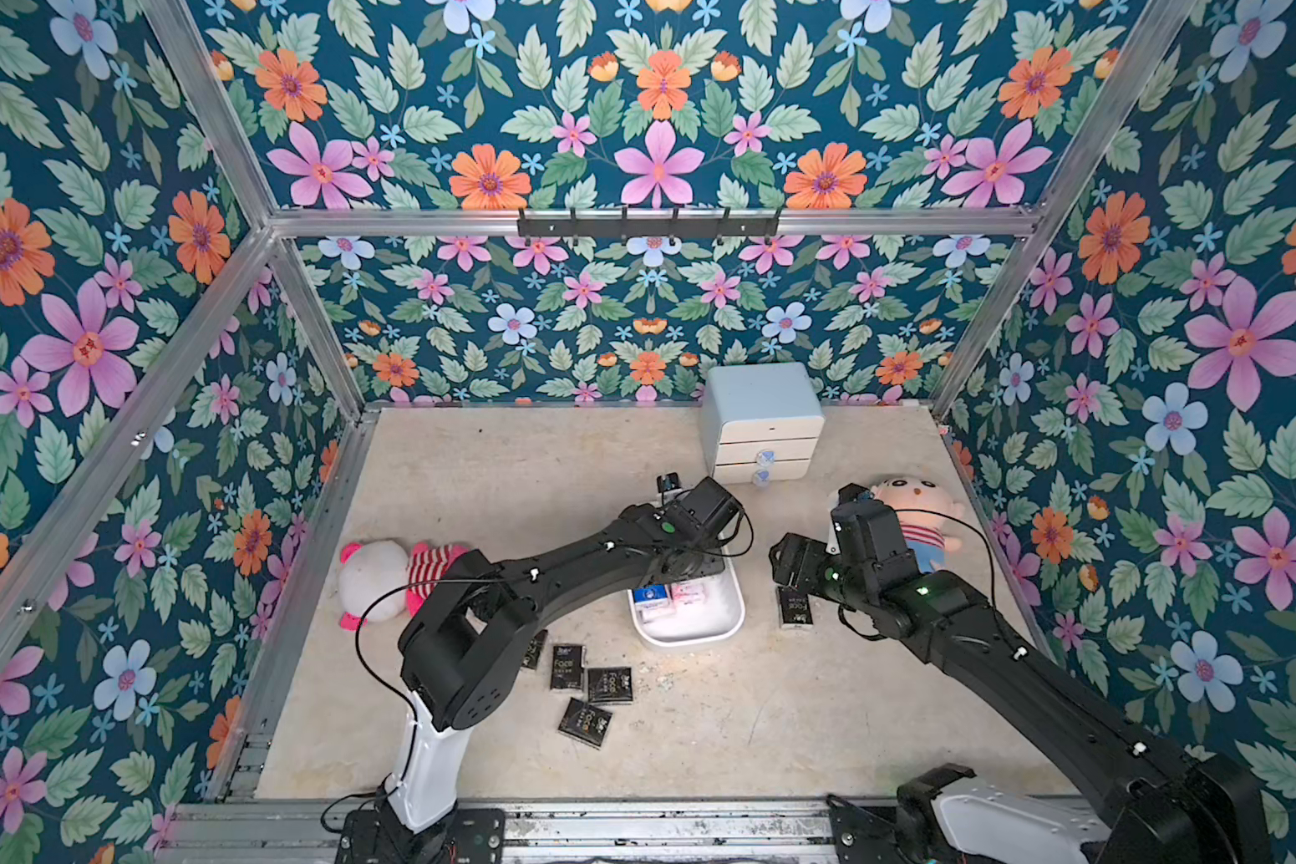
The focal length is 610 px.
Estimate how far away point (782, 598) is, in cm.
94.2
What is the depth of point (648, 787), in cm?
79.5
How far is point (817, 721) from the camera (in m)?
0.853
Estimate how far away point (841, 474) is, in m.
1.141
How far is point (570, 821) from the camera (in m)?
0.779
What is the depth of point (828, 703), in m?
0.868
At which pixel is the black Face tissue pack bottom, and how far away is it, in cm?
(582, 719), 82.5 cm
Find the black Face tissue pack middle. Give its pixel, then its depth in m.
(566, 673), 0.867 m
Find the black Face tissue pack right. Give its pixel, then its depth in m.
(614, 683), 0.856 m
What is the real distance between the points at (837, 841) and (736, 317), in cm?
81.6
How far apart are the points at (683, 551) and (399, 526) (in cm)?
59.0
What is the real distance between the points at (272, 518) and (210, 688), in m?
0.272
